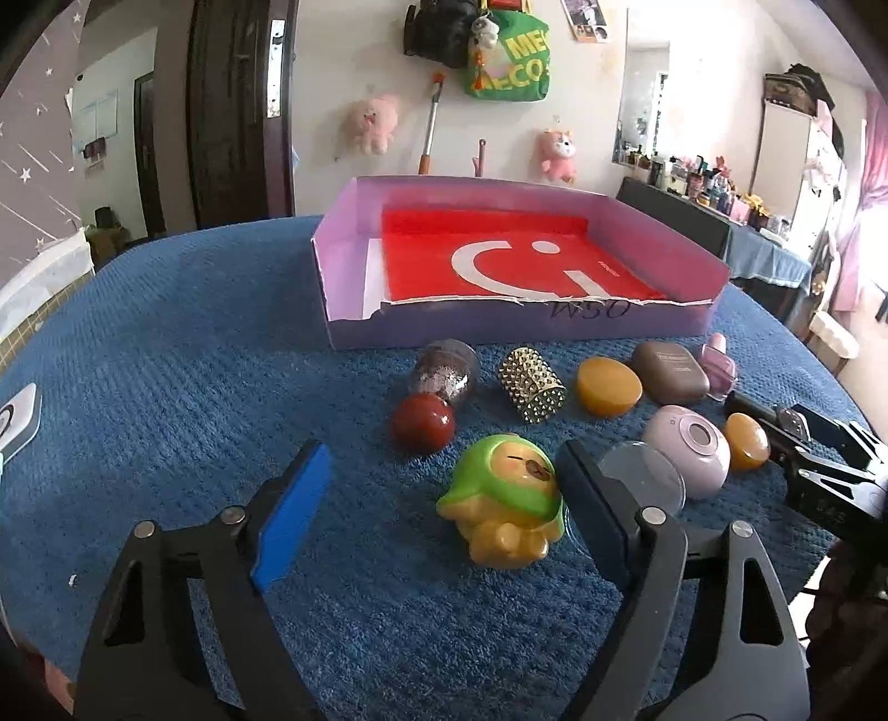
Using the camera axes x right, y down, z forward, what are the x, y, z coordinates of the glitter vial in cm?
(0.3, 0.7, 15.4)
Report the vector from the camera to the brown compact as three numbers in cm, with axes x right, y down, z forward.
(13.5, 1.1, 17.0)
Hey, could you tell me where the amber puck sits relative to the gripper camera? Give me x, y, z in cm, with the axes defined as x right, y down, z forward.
(8.6, 1.7, 16.0)
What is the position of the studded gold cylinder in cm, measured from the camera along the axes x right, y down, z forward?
(4.1, 1.5, 15.1)
